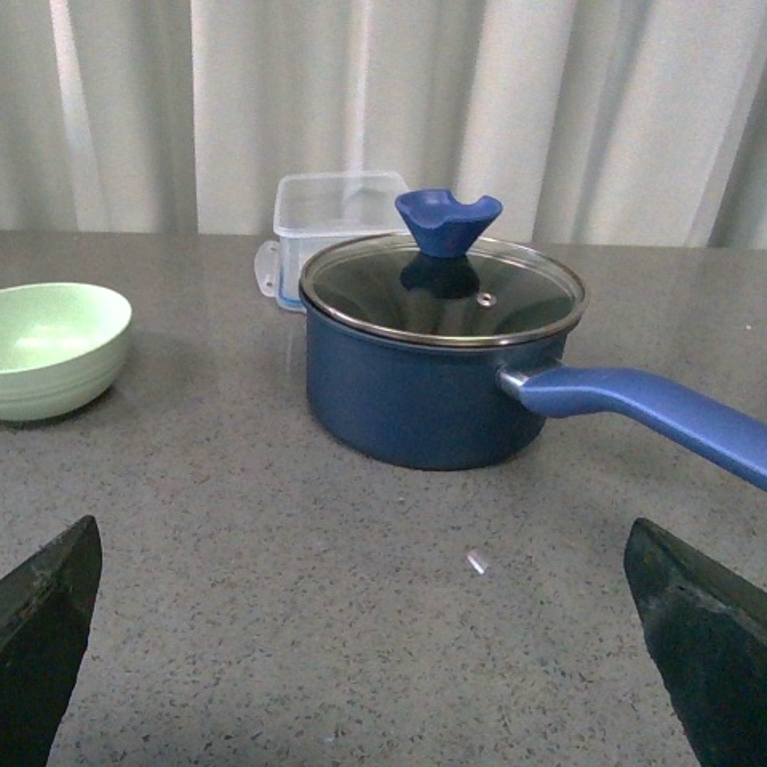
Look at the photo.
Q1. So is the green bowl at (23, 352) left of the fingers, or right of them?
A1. left

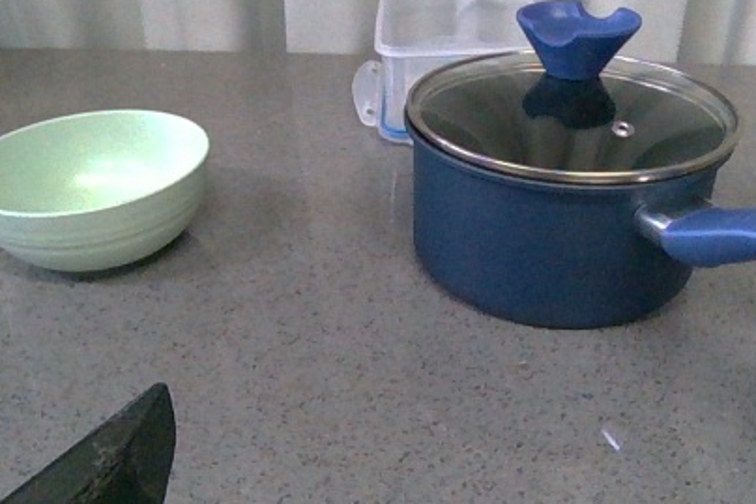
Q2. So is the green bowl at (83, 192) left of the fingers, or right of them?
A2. left

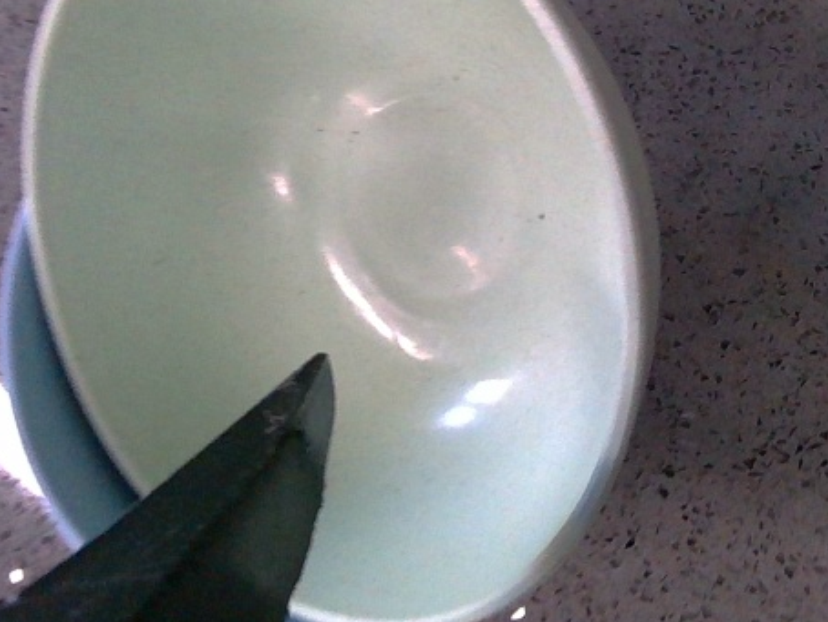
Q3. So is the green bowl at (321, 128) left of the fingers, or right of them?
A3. left

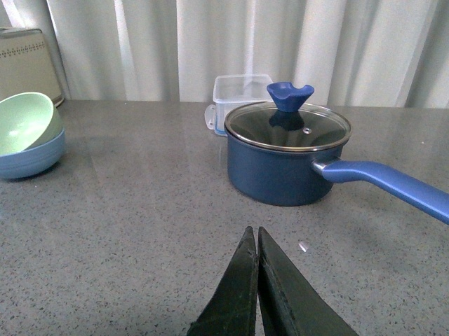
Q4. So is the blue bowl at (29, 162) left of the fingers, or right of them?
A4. left

